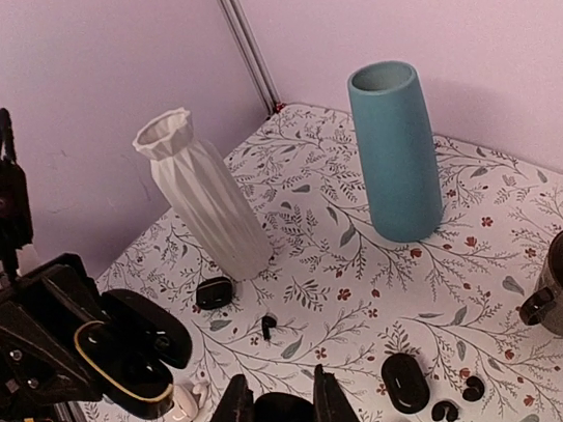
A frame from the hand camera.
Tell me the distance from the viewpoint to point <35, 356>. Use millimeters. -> 138 mm.
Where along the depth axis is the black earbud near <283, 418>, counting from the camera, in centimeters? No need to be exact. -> 7 cm.
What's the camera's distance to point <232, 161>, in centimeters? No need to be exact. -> 70 cm.
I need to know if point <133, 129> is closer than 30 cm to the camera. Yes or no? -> No.
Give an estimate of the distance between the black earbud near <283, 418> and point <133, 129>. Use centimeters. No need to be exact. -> 66 cm.
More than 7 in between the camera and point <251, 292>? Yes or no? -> Yes.
